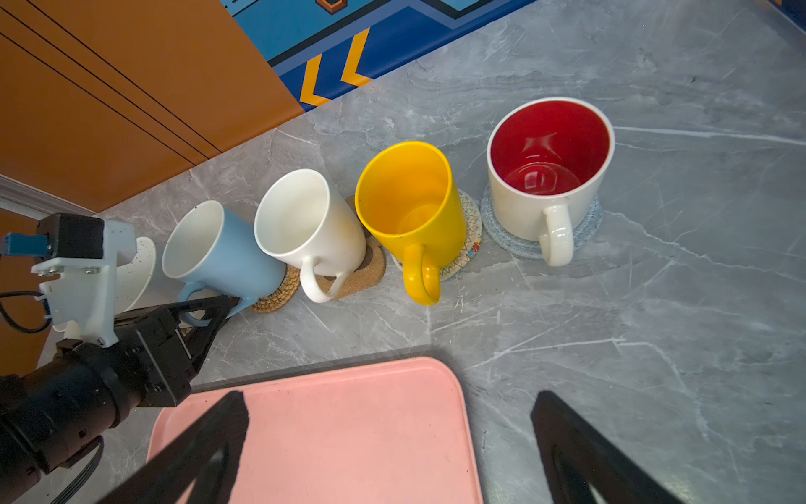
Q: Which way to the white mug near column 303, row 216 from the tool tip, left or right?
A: Relative to my fingers, the white mug near column 303, row 216 is on my left.
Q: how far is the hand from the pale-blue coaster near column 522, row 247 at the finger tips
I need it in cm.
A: From the fingertips, the distance to the pale-blue coaster comes to 21.9 cm.
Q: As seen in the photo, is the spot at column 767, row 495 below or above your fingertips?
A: The spot at column 767, row 495 appears below the fingertips in the photo.
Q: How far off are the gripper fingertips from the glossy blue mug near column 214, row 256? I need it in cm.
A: From the fingertips, the distance to the glossy blue mug near column 214, row 256 comes to 24.5 cm.
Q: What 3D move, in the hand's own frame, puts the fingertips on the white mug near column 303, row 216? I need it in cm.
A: The fingertips will meet the white mug near column 303, row 216 after a gripper-frame move of 9.1 cm left, 2.2 cm down and 21.8 cm forward.
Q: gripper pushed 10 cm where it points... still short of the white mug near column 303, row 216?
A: Yep.
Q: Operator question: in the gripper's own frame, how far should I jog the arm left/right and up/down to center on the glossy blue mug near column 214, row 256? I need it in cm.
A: In the gripper frame, pointing the fingers straight at the glossy blue mug near column 214, row 256 calls for a shift of 16.7 cm left and 4.3 cm down.
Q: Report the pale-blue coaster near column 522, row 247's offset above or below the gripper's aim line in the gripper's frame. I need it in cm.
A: The up/down move of the end effector in its own frame that lines it up with the pale-blue coaster near column 522, row 247 is 3.6 cm down.
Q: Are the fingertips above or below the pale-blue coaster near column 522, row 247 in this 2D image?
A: The fingertips appear below the pale-blue coaster near column 522, row 247 in the 2D image.
